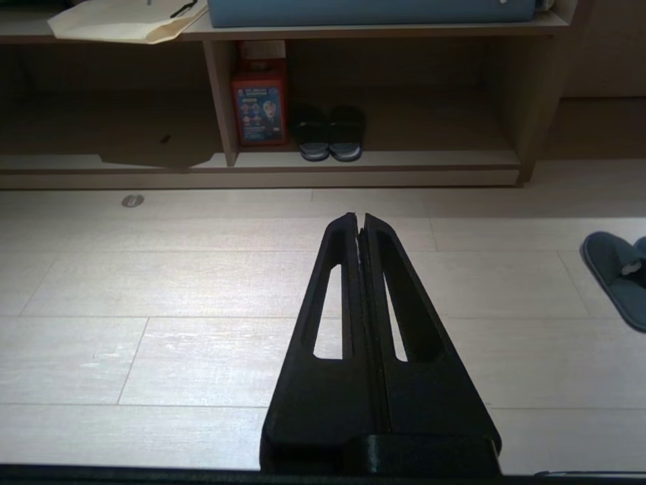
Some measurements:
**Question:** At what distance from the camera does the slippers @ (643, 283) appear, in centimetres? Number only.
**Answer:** 94.1

